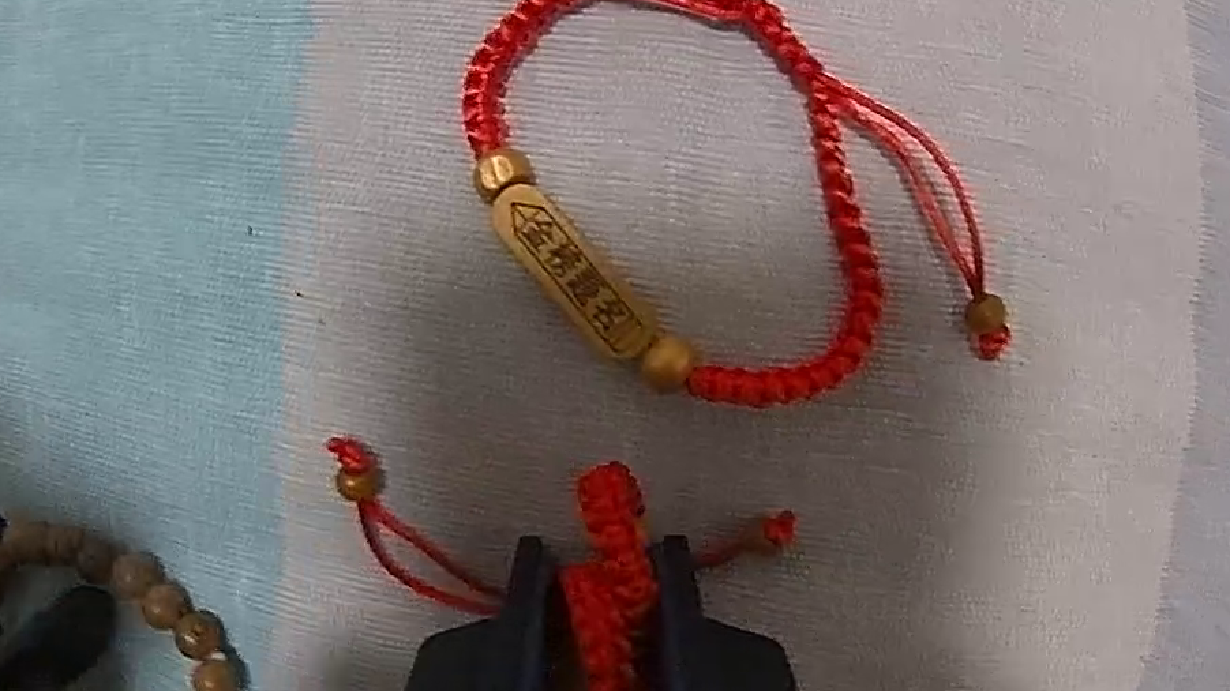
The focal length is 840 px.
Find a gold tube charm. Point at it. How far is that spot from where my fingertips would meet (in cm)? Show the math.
Where the fingertips would meet: pixel (615, 593), depth ~ 12.9 cm
Gold tube charm: pixel (531, 225), depth ~ 11.5 cm
Ahead = object depth - fingertip depth = 11.5 - 12.9 = -1.4 cm
Right of the fingertips ~ -1.2 cm
Down from the fingertips ~ -5.5 cm
Straight-line distance = sqrt(ahead**2 + right**2 + down**2) = sqrt((-1.4)**2 + (-1.2)**2 + (-5.5)**2) = 5.8 cm
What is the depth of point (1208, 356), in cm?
11.2
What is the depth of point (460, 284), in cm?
12.0
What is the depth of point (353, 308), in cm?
12.2
